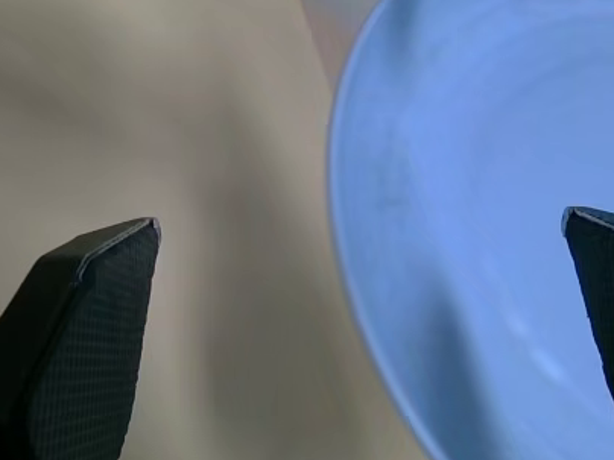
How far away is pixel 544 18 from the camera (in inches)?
6.51

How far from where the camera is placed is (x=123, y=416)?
0.085 meters

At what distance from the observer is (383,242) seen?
0.122 meters

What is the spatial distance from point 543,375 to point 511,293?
0.062ft

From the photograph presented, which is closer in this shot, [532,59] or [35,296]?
[35,296]

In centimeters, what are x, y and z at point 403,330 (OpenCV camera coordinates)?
(1.8, 1.9, 11.3)

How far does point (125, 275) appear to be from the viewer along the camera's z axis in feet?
0.279

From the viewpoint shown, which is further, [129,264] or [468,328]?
[468,328]

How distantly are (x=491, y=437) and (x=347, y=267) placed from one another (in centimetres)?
4.0

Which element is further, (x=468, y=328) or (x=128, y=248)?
(x=468, y=328)

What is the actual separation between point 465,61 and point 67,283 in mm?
121

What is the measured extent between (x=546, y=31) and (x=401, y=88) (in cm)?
5.4

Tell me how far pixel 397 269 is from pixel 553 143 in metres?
0.066

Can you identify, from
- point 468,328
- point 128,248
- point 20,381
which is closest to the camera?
point 20,381

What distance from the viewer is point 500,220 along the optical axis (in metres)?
0.143

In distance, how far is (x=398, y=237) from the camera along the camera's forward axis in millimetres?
126

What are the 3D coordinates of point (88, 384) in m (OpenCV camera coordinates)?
(-0.026, 0.018, 0.072)

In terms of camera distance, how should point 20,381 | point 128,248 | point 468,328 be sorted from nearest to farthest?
1. point 20,381
2. point 128,248
3. point 468,328

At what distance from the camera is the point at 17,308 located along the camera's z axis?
0.067m

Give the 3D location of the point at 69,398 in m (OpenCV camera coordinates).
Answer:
(-0.026, 0.019, 0.067)

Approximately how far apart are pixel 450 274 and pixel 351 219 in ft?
0.091

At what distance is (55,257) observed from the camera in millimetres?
76

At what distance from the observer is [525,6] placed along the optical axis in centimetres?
16.4
